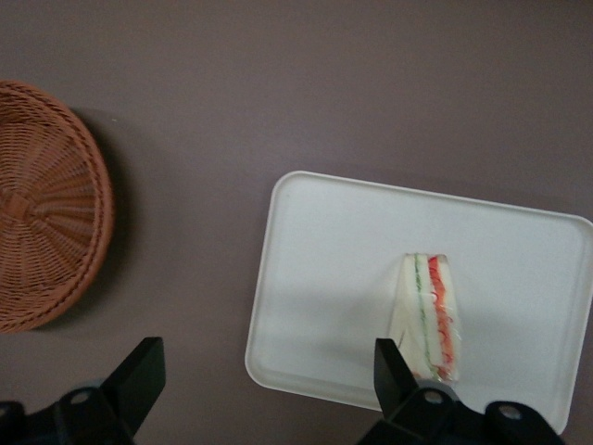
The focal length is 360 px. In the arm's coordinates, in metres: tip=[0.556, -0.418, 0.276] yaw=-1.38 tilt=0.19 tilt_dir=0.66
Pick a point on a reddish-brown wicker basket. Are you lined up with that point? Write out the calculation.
Reddish-brown wicker basket: at (45, 241)
Where the gripper would land: (308, 271)
Offset right in the image ≈ -0.328 m
Offset up in the image ≈ 0.040 m
Image right, in the arm's axes = (cos(yaw), sin(yaw)) = (cos(-1.38), sin(-1.38)) = (0.190, -0.982)
Image up, in the arm's axes = (-sin(yaw), cos(yaw)) = (0.982, 0.190)
Move = offset right × image right + offset up × image up = -0.328 × (0.190, -0.982) + 0.040 × (0.982, 0.190) = (-0.023, 0.330) m
Goal = tip + move = (0.556, -0.418) + (-0.023, 0.330) = (0.533, -0.088) m
Length of the move = √((-0.023)² + 0.330²) = 0.331 m
Lined up (within 0.02 m)? 0.331 ≥ 0.02, so no
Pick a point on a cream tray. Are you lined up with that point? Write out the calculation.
Cream tray: at (325, 278)
Where the gripper would land: (308, 271)
Offset right in the image ≈ 0.021 m
Offset up in the image ≈ -0.008 m
Image right, in the arm's axes = (cos(yaw), sin(yaw)) = (cos(-1.38), sin(-1.38)) = (0.190, -0.982)
Image up, in the arm's axes = (-sin(yaw), cos(yaw)) = (0.982, 0.190)
Move = offset right × image right + offset up × image up = 0.021 × (0.190, -0.982) + (-0.008) × (0.982, 0.190) = (-0.004, -0.022) m
Goal = tip + move = (0.556, -0.418) + (-0.004, -0.022) = (0.552, -0.440) m
Length of the move = √((-0.004)² + (-0.022)²) = 0.022 m
Lined up (within 0.02 m)? 0.022 ≥ 0.02, so no
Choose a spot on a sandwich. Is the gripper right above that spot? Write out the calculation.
Sandwich: at (432, 315)
Where the gripper would land: (308, 271)
Offset right in the image ≈ 0.131 m
Offset up in the image ≈ -0.039 m
Image right, in the arm's axes = (cos(yaw), sin(yaw)) = (cos(-1.38), sin(-1.38)) = (0.190, -0.982)
Image up, in the arm's axes = (-sin(yaw), cos(yaw)) = (0.982, 0.190)
Move = offset right × image right + offset up × image up = 0.131 × (0.190, -0.982) + (-0.039) × (0.982, 0.190) = (-0.013, -0.136) m
Goal = tip + move = (0.556, -0.418) + (-0.013, -0.136) = (0.543, -0.554) m
Length of the move = √((-0.013)² + (-0.136)²) = 0.137 m
Lined up (within 0.02 m)? 0.137 ≥ 0.02, so no
